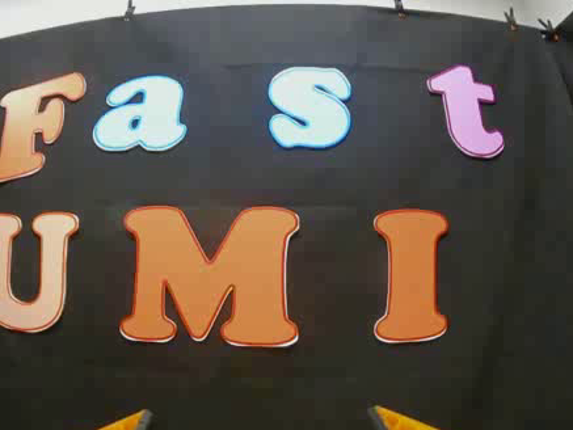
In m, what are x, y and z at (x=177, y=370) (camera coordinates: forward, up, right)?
(0.746, -0.336, -0.204)

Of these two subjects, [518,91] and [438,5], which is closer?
[518,91]

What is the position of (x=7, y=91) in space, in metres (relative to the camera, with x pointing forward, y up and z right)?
(0.927, 0.393, -0.733)

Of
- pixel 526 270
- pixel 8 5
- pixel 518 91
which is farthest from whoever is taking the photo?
pixel 8 5

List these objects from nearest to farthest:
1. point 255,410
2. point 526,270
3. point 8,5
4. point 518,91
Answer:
1. point 255,410
2. point 526,270
3. point 518,91
4. point 8,5

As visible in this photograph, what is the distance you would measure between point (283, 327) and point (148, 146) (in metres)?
0.508

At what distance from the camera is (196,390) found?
2.416 ft

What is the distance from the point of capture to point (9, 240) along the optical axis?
0.813m

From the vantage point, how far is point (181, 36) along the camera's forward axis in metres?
0.954

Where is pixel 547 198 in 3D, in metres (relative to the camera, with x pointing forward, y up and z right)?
(0.849, 0.051, 0.592)

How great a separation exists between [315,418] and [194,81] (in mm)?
849

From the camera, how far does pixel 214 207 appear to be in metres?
0.831

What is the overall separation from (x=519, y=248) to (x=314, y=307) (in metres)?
0.466

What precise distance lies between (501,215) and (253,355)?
608 mm

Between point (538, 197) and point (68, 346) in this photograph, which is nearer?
point (68, 346)

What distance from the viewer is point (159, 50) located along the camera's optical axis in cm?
94.4

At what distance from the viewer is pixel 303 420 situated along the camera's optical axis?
725 millimetres

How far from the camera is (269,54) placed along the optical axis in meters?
0.935

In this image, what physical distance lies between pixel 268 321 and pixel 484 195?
53.9 centimetres

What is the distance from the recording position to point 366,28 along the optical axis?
38.06 inches

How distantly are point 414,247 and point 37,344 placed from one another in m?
0.812

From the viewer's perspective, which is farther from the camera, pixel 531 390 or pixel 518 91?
pixel 518 91

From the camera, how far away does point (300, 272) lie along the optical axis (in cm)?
79.9
